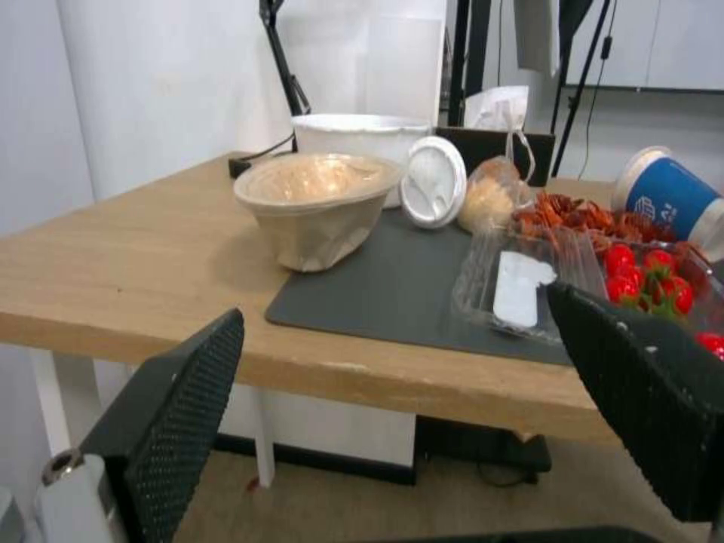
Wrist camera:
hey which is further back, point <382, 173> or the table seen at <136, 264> point <382, 173>
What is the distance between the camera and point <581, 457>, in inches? 47.4 inches
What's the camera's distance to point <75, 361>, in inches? 15.9 inches
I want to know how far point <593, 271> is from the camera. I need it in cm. 30.3 centimetres
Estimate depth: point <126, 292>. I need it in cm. 30.6 centimetres
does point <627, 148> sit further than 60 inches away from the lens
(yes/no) yes
